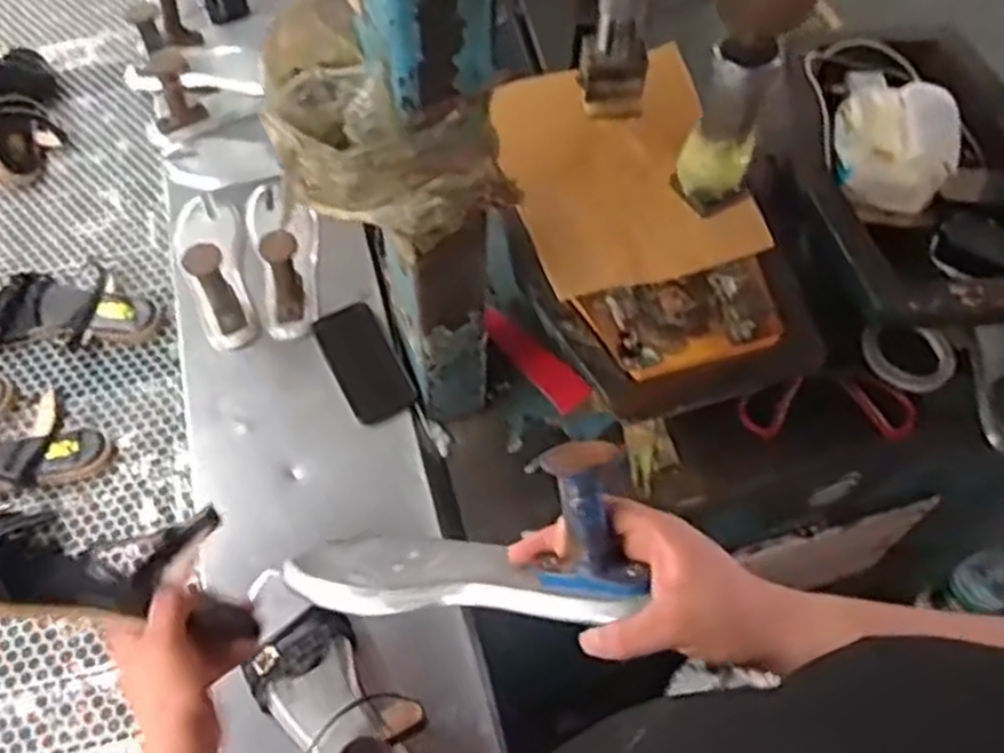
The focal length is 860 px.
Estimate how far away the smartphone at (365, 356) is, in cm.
96.7
